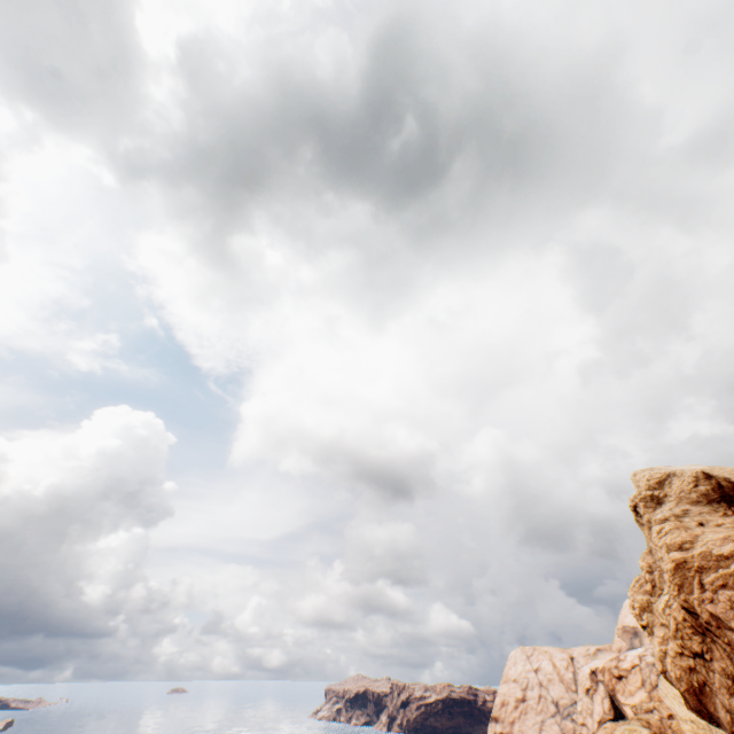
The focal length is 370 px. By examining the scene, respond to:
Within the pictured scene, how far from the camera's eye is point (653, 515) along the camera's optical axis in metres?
38.2

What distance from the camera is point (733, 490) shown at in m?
34.7

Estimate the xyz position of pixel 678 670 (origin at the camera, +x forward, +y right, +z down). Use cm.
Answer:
(2681, 2275, 2216)

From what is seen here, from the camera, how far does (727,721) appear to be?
24.2 m

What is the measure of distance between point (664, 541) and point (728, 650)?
9322mm

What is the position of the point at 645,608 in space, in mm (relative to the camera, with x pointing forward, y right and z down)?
(31922, 24191, 20999)

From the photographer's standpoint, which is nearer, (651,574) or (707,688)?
(707,688)

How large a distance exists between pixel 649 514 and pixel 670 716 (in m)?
65.7

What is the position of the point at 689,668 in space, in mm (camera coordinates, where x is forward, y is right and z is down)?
(26234, 23078, 21520)

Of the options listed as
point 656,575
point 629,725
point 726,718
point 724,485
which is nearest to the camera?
point 726,718

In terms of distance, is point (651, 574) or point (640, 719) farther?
point (640, 719)

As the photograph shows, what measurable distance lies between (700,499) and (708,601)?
13962mm

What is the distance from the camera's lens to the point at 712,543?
26.9 meters

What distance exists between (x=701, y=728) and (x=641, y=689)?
22.7 metres

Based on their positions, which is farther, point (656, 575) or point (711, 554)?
point (656, 575)

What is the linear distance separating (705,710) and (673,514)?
15726 mm

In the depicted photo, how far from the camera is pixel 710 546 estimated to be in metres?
26.8

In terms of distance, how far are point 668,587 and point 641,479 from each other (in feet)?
55.2

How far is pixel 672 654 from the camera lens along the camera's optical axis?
27.4 meters

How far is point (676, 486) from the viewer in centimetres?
3794

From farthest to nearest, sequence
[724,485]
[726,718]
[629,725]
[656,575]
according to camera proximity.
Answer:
[629,725]
[724,485]
[656,575]
[726,718]

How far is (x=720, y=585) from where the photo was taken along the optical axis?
25.1 m

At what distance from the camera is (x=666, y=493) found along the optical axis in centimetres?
3844
